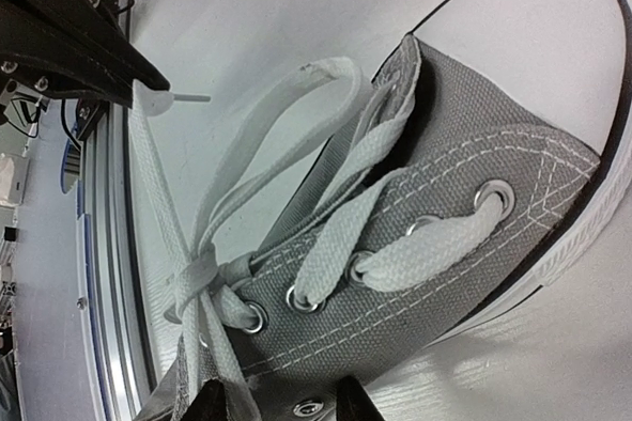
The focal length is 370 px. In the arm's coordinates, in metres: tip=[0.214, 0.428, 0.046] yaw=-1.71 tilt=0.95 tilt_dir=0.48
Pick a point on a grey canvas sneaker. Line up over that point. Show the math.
Grey canvas sneaker: pixel (445, 201)
Where the gripper would land: (290, 391)
Offset right in the picture ≈ 0.046 m
Offset up in the picture ≈ 0.045 m
Picture right, in the arm's axes = (cos(yaw), sin(yaw)) = (cos(-1.71), sin(-1.71)) = (-0.139, -0.990)
Picture up, in the arm's axes = (-sin(yaw), cos(yaw)) = (0.990, -0.139)
Move = offset right × picture right + offset up × picture up = 0.046 × (-0.139, -0.990) + 0.045 × (0.990, -0.139) = (0.038, -0.052) m
New position = tip + move = (0.214, 0.428) + (0.038, -0.052) = (0.252, 0.376) m
Distance to move = √(0.038² + (-0.052)²) = 0.064 m
Lined up before moving (within 0.02 m)? 0.064 ≥ 0.02, so no
